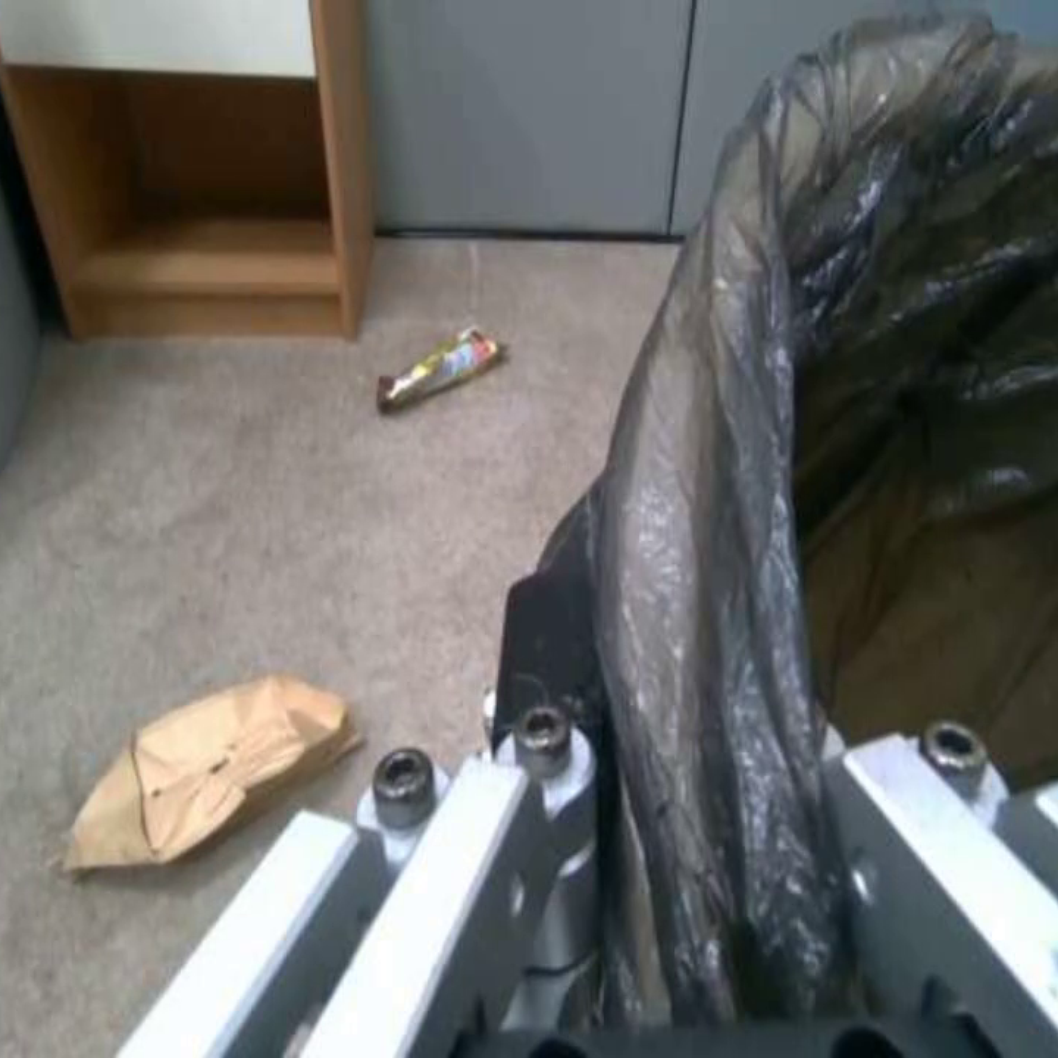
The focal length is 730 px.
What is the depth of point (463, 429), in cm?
90.2
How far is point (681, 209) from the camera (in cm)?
128.6
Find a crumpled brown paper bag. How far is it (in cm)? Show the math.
Location: (209, 767)
Edges: (162, 716), (232, 825)
Size in the image = sqrt((232 - 162)^2 + (825 - 716)^2) = 130 px
True size ≈ 9.2 cm
Distance from the camera = focal length * true size / size in the image = 730 * 9.2 / 130 = 51.7 cm
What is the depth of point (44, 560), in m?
0.699
